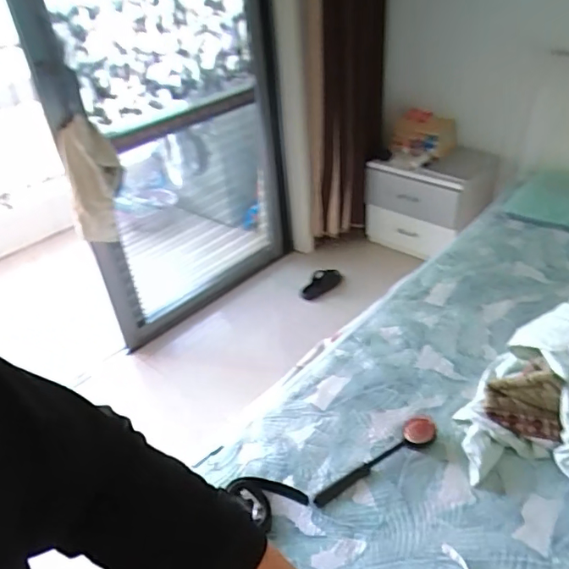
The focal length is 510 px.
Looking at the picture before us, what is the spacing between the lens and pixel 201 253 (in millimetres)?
2484

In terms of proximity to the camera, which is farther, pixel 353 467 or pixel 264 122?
pixel 264 122

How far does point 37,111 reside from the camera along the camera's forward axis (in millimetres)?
2441

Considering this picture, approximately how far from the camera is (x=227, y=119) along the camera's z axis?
2.436 metres

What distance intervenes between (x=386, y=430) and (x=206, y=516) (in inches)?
35.90

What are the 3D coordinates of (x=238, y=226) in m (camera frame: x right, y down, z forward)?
(-0.244, -0.307, 2.711)

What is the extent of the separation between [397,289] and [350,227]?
1.022 m

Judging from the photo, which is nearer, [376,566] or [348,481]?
[376,566]

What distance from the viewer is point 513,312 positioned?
1.621 meters

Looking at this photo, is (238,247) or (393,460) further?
(238,247)

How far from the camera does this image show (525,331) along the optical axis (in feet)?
4.233

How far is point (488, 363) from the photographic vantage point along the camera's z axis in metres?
1.429

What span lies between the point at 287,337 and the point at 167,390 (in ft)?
2.049

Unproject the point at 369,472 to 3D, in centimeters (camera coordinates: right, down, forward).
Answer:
(19.4, 42.8, 117.0)

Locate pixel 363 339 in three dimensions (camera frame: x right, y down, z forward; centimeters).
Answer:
(24.3, 16.8, 157.5)

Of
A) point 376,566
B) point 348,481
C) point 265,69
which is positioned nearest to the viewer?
point 376,566

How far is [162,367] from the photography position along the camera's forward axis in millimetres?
2233

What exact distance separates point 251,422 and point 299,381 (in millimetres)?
191

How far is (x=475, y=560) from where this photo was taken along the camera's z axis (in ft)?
3.320

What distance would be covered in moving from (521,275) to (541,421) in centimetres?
71.8

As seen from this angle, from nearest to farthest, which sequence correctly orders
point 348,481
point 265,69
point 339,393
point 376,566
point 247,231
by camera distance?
point 376,566 → point 348,481 → point 339,393 → point 265,69 → point 247,231

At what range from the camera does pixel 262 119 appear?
240.6 cm

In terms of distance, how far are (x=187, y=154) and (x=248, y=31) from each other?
0.773 metres
